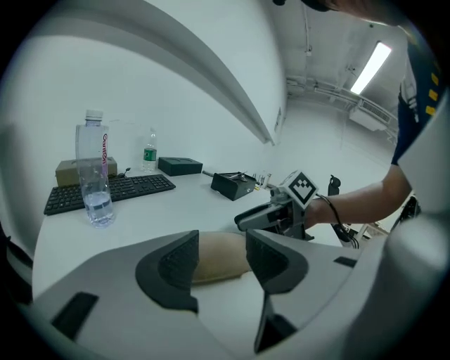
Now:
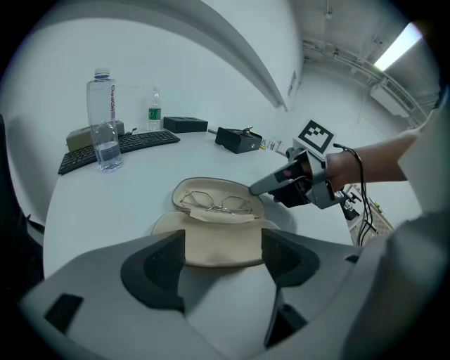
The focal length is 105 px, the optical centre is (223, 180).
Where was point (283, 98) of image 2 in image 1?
[270, 133]
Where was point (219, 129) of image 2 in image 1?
[215, 174]
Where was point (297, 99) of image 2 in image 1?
[282, 133]
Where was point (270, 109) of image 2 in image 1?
[258, 145]
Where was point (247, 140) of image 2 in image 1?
[243, 185]
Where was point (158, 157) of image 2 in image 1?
[153, 211]
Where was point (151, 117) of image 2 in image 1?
[146, 158]
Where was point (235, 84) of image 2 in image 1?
[228, 125]
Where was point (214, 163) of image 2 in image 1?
[212, 217]
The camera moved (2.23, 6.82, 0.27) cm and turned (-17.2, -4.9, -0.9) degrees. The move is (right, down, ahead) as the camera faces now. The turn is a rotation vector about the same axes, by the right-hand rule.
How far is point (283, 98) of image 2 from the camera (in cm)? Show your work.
Same point in image 1: (270, 133)
Lens distortion: too large to triangulate
Depth ≈ 143.7 cm
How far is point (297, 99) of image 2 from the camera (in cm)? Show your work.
Same point in image 1: (282, 133)
Lens distortion: too large to triangulate
Depth ≈ 194.5 cm
